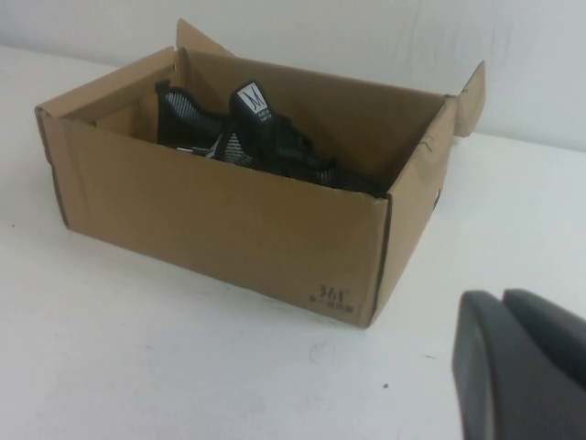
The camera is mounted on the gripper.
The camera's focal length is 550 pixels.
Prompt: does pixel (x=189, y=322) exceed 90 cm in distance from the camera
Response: nope

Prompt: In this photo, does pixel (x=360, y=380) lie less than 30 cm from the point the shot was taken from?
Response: nope

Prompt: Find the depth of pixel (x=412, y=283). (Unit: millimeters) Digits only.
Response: 491

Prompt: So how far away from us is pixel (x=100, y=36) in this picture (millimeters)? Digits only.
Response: 950

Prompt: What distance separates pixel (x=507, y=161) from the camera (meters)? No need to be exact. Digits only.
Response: 0.69

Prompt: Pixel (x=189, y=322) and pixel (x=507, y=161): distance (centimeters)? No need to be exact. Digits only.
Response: 46

